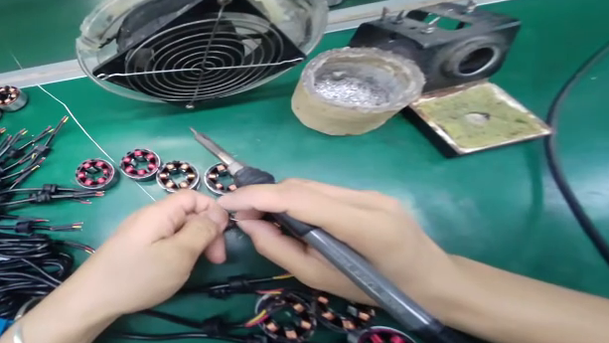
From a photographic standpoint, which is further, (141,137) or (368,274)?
(141,137)

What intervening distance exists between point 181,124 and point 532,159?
27.2 cm

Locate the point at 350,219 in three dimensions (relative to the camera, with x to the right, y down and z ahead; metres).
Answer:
(0.019, 0.030, 0.182)

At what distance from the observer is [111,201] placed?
25.1cm

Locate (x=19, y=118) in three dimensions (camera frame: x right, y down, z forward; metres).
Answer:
(-0.305, -0.074, 0.265)

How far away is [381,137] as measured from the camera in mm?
327

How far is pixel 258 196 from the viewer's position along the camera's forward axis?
0.594ft

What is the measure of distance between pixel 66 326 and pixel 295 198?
0.499 ft

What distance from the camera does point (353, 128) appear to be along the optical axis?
0.304 meters

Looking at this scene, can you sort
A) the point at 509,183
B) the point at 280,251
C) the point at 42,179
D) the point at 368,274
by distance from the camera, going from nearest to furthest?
the point at 368,274 < the point at 280,251 < the point at 42,179 < the point at 509,183

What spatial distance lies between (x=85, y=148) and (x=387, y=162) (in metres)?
0.268

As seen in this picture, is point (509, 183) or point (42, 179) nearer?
point (42, 179)

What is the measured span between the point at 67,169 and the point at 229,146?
6.29 inches

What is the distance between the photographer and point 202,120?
296mm

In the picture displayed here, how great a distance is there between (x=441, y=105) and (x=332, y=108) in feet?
0.339

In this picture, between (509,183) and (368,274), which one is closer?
(368,274)

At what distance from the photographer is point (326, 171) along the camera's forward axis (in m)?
0.303

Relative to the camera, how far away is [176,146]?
284mm

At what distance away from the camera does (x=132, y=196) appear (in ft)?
0.846

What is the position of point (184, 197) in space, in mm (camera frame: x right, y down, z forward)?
(-78, 27, 217)

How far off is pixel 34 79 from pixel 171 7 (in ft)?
0.806

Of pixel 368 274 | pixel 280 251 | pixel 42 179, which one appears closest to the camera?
pixel 368 274

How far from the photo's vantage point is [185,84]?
0.236m
